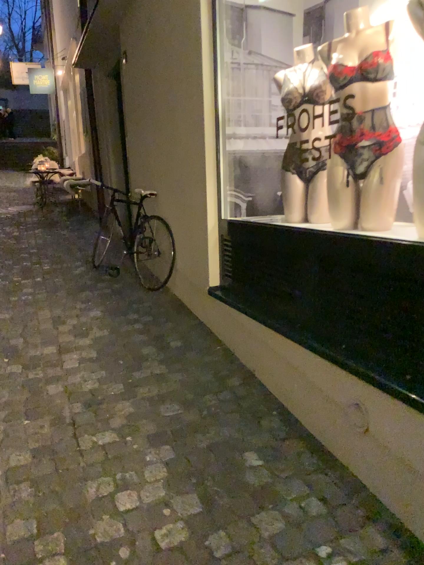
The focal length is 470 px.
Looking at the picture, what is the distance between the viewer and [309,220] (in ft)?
8.76

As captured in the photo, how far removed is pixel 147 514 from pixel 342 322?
1.04 meters

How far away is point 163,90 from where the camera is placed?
12.4 ft

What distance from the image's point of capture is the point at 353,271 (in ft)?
5.99

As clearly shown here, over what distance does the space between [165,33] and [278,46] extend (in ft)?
3.44

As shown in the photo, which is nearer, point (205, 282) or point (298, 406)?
point (298, 406)

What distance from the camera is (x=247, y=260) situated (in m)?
2.76

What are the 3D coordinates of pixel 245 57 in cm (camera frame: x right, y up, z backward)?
(22, 142, -304)

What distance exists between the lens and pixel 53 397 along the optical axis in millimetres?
2447

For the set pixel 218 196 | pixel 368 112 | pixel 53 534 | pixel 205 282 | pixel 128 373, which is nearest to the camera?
pixel 53 534

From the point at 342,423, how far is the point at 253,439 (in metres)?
0.41

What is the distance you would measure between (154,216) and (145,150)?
0.66 metres

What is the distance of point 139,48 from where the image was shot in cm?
447

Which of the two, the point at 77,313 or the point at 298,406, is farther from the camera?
the point at 77,313

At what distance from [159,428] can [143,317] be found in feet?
4.76

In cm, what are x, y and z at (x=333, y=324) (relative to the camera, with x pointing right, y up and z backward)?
(52, -20, -198)

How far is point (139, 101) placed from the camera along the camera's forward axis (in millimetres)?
4570

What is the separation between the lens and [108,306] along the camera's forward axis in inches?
149

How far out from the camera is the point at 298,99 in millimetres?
2516

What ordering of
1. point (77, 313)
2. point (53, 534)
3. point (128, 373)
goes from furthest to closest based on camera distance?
point (77, 313) → point (128, 373) → point (53, 534)

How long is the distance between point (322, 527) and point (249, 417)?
697 mm

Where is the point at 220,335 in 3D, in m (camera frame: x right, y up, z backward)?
(0.06, -0.39, -3.05)
